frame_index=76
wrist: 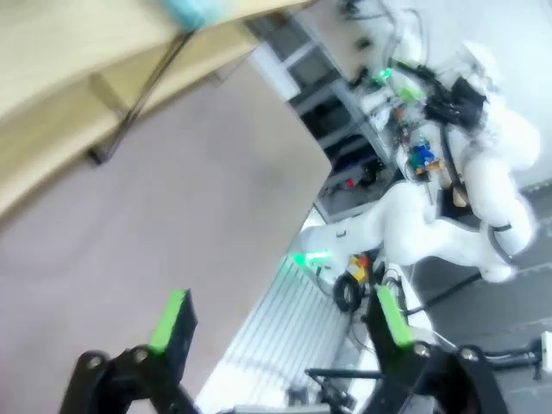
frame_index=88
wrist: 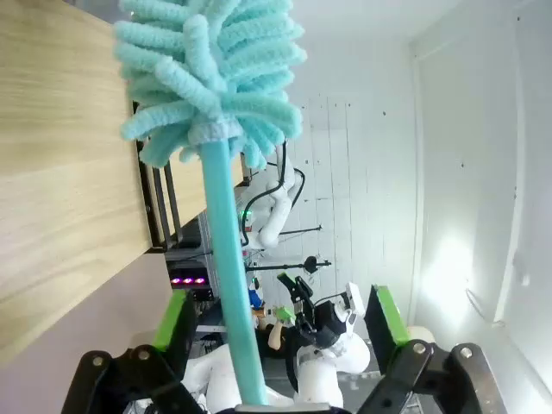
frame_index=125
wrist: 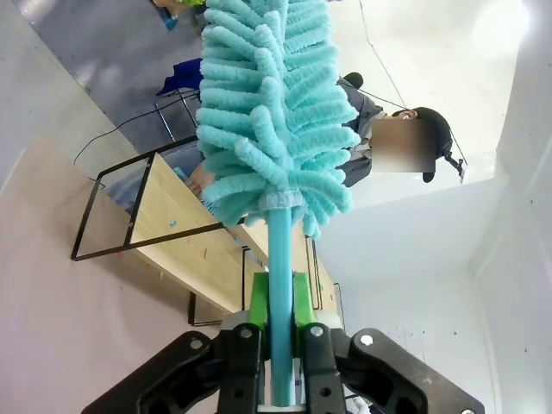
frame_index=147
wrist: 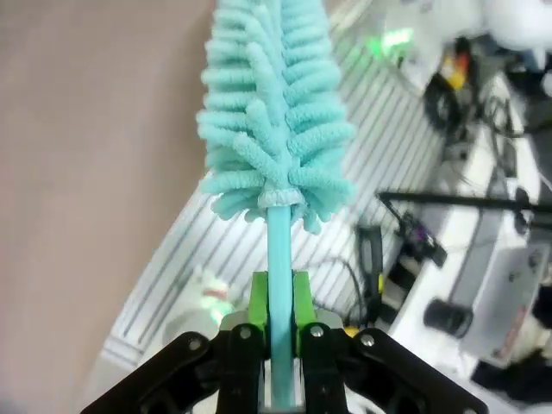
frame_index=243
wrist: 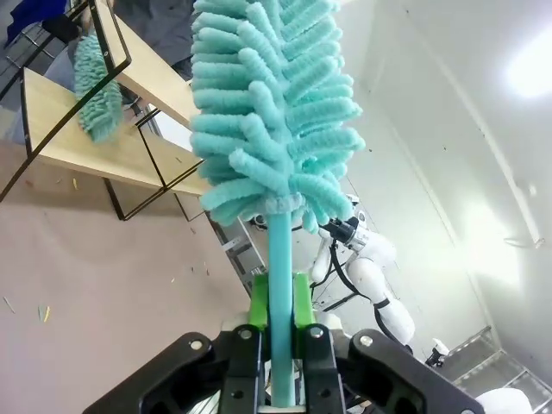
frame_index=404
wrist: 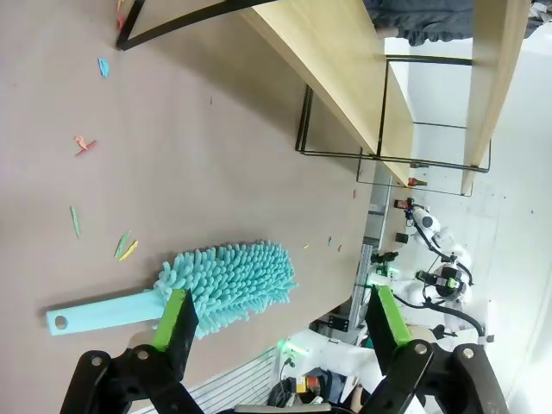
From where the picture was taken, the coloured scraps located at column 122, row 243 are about 12.4 inches away.
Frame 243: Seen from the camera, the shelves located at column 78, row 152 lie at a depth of 18.3 inches.
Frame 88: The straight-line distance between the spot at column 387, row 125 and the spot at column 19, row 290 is 128.9 inches.
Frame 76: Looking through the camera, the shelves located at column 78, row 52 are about 7.0 inches away.
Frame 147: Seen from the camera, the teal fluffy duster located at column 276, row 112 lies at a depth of 4.6 inches.
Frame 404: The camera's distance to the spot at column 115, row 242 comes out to 12.0 inches.
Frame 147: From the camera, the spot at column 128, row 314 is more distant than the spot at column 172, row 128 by 5.2 inches.
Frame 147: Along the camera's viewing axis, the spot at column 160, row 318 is 20.1 inches out.
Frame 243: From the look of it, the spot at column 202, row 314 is 35.1 inches from the camera.
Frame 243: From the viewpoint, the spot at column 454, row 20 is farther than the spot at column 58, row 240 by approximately 37.2 inches.
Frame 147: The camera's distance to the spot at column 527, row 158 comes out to 33.5 inches.
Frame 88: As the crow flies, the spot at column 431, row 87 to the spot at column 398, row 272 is 78.8 inches.
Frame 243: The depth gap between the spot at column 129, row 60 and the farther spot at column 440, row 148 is 90.3 inches.
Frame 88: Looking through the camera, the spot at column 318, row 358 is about 27.2 inches away.
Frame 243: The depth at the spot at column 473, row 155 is 84.0 inches.
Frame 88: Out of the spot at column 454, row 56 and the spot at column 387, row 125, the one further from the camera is the spot at column 387, row 125.
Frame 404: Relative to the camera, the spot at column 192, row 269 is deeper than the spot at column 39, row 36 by 7.3 inches.
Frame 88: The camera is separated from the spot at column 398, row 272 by 130.1 inches.
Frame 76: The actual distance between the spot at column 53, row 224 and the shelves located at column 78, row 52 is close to 13.4 inches.
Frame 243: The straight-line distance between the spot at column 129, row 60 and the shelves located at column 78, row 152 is 8.8 inches.
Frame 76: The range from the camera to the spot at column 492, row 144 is 18.8 inches.
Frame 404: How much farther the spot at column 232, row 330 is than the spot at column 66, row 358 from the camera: 10.2 inches.
